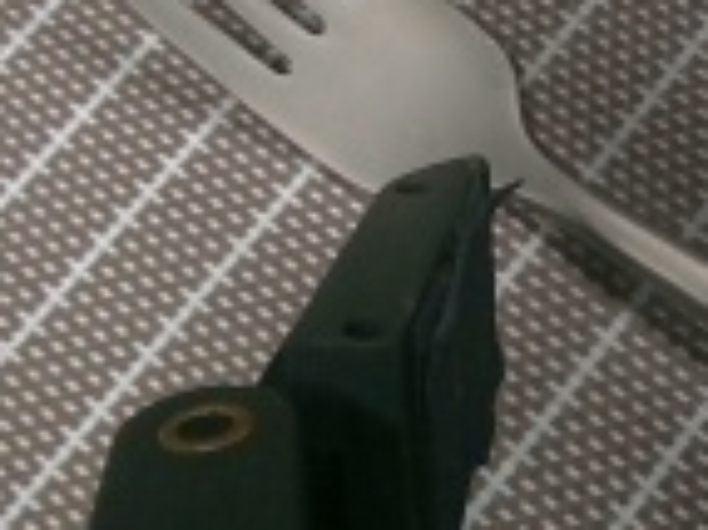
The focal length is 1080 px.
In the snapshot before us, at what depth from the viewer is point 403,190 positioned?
0.093m

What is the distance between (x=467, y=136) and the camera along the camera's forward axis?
0.120 metres

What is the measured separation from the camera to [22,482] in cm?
12.7

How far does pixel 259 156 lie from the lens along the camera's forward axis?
0.128 metres

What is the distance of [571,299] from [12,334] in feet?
0.202

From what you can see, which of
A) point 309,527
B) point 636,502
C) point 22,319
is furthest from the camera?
point 22,319

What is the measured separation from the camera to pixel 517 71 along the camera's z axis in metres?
0.121

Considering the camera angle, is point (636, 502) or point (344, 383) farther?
point (636, 502)

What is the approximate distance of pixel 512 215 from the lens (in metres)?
0.118

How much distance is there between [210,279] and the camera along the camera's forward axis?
126 millimetres

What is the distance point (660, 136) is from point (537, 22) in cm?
2.0

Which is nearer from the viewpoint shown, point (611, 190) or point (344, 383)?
point (344, 383)

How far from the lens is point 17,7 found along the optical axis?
139 millimetres

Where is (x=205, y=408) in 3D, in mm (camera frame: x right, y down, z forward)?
(-9, 9, 74)

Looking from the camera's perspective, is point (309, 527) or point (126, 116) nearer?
point (309, 527)

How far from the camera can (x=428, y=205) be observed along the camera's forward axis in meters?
0.089

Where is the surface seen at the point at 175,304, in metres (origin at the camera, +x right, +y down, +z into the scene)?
(-0.018, 0.004, 0.127)

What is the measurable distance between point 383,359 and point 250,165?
6.0 centimetres

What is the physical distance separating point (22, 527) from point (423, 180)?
0.201ft

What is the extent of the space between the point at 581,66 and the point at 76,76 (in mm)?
59

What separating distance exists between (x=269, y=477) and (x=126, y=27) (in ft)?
0.269

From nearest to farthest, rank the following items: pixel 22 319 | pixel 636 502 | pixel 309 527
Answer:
pixel 309 527 → pixel 636 502 → pixel 22 319

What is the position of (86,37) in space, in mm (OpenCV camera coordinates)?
(-30, -27, 136)
